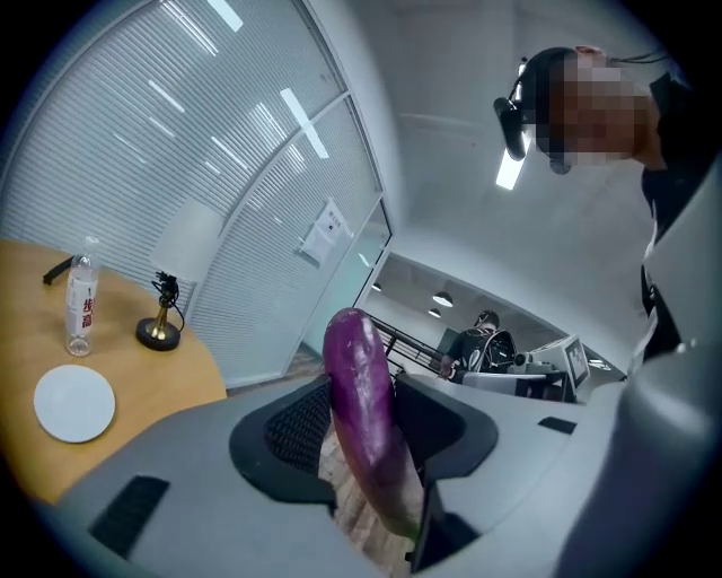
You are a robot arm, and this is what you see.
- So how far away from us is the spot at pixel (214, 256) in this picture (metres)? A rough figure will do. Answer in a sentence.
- Seen from the camera, the spot at pixel (214, 256) lies at a depth of 0.72 metres.
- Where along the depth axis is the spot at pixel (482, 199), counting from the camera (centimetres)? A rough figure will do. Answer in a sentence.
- The camera sees the spot at pixel (482, 199) at a depth of 179 centimetres.
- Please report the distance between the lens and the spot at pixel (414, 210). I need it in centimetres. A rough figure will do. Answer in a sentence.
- The spot at pixel (414, 210) sits 268 centimetres from the camera.
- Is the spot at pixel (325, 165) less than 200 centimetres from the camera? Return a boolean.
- True
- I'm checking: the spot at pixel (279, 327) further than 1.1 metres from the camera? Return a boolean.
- True
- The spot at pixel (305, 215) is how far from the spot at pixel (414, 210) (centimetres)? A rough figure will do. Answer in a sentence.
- The spot at pixel (305, 215) lies at a distance from the spot at pixel (414, 210) of about 222 centimetres.
